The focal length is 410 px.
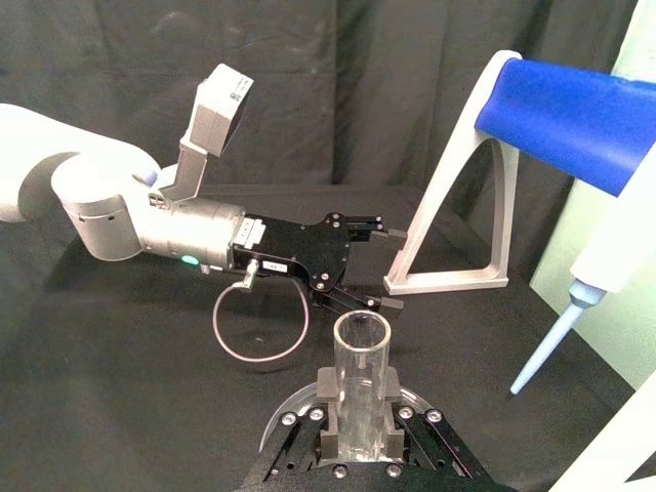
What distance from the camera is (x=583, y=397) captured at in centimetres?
38.3

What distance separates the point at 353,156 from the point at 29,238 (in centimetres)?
67.0

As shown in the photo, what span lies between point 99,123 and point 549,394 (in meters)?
0.78

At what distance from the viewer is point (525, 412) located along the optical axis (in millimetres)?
364

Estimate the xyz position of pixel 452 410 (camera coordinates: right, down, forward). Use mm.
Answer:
(113, 147, 362)

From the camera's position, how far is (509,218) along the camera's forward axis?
0.48 meters

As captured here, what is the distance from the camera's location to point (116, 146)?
14.56 inches

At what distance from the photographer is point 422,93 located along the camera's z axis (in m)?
0.73

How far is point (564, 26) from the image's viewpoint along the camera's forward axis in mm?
678

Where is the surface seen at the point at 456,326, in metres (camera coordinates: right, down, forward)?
(0.147, 0.090, 0.458)

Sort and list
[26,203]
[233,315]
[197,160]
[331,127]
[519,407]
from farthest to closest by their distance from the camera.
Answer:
[331,127]
[233,315]
[519,407]
[26,203]
[197,160]

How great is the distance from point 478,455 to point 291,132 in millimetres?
593

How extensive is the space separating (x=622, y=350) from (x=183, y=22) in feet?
3.12

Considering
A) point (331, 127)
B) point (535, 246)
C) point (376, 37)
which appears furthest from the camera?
point (535, 246)

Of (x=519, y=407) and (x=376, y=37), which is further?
(x=376, y=37)

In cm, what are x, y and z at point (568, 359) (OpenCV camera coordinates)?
(25.6, 11.9, 42.5)

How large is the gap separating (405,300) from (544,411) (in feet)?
0.60

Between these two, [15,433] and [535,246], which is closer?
[15,433]

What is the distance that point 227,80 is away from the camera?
0.801 feet

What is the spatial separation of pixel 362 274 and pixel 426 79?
0.41 meters

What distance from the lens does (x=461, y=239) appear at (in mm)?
640

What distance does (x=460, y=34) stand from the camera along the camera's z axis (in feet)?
2.23

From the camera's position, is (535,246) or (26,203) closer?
(26,203)
